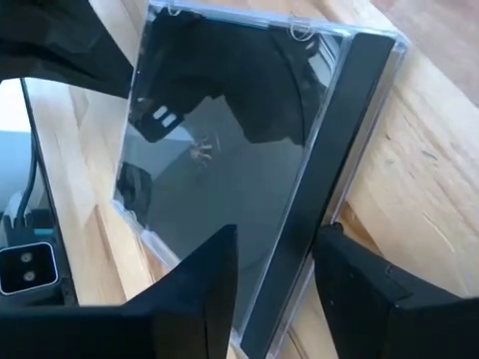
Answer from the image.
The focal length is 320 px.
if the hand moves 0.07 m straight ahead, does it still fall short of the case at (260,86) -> no
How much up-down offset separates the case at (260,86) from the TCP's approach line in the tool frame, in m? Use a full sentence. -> Aligning the fingers with the case at (260,86), as seen in the wrist camera, takes a vertical move of 0.05 m up.
